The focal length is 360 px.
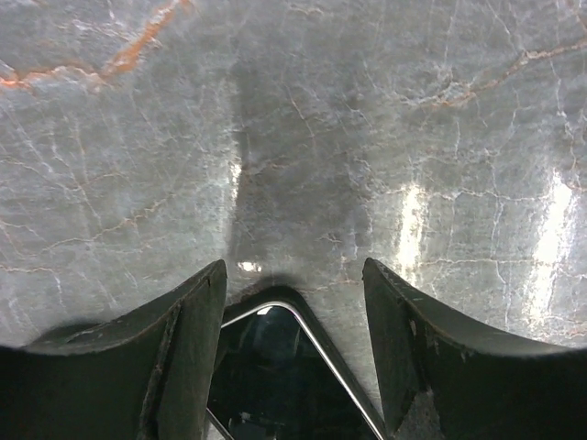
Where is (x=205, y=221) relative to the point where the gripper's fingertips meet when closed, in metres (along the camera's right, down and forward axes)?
(-0.040, -0.019, 0.014)

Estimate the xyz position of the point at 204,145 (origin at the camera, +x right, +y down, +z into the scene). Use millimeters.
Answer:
(-40, -32, 152)

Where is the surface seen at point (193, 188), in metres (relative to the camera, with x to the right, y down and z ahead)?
(-0.047, -0.015, 0.158)

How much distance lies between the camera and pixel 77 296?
0.589ft

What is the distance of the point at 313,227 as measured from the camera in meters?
0.162

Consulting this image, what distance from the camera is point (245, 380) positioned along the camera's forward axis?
0.177 metres

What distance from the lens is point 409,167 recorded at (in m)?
0.151

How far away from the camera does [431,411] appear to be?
73 millimetres

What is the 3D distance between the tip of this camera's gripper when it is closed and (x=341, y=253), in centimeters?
2.7

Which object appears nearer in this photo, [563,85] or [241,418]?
[563,85]

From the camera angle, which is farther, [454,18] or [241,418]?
[241,418]

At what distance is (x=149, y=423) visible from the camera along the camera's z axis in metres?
0.075

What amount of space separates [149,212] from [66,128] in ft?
0.160

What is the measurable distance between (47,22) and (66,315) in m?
0.136

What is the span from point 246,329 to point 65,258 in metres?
0.095

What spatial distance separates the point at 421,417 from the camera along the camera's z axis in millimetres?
79

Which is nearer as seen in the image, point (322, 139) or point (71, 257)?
point (322, 139)

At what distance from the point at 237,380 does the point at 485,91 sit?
0.560ft

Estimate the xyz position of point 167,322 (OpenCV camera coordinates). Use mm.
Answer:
(-31, 23, 83)

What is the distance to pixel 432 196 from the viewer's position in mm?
154

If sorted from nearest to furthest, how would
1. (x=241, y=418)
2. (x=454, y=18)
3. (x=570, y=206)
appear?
1. (x=454, y=18)
2. (x=570, y=206)
3. (x=241, y=418)

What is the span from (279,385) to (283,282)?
5.2 centimetres

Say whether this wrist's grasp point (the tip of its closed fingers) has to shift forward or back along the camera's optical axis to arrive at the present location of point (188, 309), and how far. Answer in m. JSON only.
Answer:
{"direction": "back", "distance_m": 0.052}

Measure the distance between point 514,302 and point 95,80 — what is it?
210 millimetres

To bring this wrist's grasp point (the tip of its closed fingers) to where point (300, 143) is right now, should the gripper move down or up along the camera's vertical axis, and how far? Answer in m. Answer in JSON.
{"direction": "up", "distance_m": 0.051}

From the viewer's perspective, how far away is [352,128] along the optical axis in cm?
14.7

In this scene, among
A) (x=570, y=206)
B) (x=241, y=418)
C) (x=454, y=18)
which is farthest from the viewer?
(x=241, y=418)
